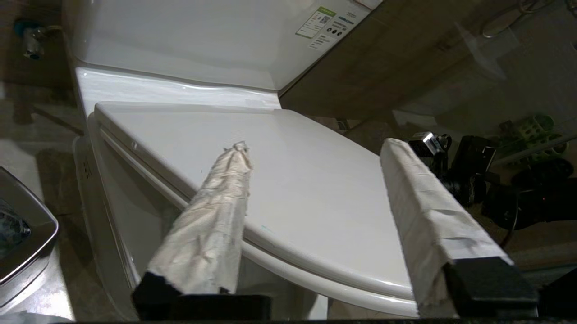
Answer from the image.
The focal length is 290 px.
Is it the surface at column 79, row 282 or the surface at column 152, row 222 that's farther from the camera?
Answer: The surface at column 79, row 282
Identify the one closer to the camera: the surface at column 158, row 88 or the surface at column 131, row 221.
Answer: The surface at column 131, row 221
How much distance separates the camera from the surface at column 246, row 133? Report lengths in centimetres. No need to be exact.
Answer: Roughly 46 centimetres
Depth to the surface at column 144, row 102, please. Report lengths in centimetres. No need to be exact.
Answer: Roughly 46 centimetres
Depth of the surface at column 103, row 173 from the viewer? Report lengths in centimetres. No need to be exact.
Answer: Roughly 40 centimetres
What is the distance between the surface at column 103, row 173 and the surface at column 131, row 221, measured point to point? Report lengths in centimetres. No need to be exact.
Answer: Roughly 8 centimetres
